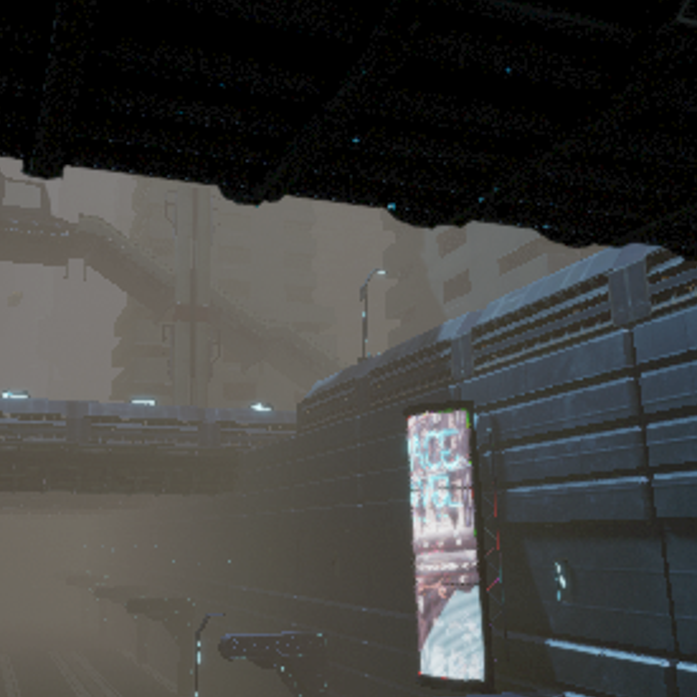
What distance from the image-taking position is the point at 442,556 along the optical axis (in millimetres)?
22115

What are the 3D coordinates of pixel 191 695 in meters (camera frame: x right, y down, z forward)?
(-8.52, 18.19, 42.46)

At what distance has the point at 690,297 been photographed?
15463mm

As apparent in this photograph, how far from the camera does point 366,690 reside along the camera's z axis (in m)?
25.1

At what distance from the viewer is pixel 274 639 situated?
27.1 meters

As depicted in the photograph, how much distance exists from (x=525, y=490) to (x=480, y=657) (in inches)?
173

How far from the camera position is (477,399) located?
68.0 feet

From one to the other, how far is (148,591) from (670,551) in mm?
45175

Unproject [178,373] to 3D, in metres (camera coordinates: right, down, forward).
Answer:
(-10.61, 1.51, 48.58)

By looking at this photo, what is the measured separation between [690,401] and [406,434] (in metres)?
10.0

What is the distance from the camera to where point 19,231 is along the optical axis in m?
48.4

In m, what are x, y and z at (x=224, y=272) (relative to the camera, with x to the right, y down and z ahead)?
(-10.83, -6.46, 67.27)

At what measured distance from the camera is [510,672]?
749 inches

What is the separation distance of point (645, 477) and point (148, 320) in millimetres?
51133

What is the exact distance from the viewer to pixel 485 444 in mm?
20326

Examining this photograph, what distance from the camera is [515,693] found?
56.8ft

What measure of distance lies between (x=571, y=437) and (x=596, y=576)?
2.82 metres
